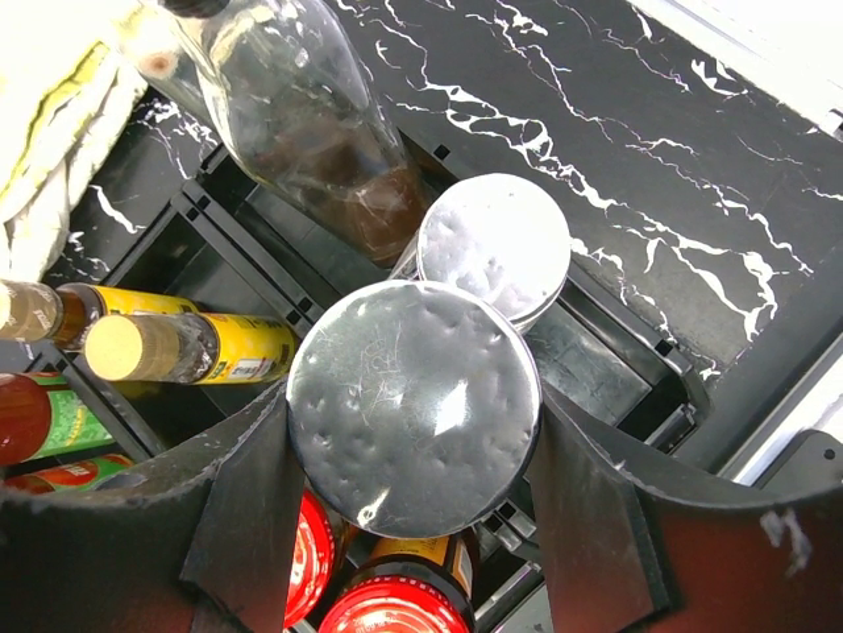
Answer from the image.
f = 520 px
Does the grey-lidded shaker seen at (414, 394) stretch wider than 0.1 m? nope
How far off is the red-lidded jar seen at (414, 586) from whoever took this picture? (in metres) No need to be exact. The red-lidded jar seen at (414, 586) lies at roughly 0.21 m from the camera.
Estimate the camera's range to the grey-lidded shaker seen at (414, 394). (in metres) No need to be exact. The camera sees the grey-lidded shaker seen at (414, 394) at a depth of 0.11 m.
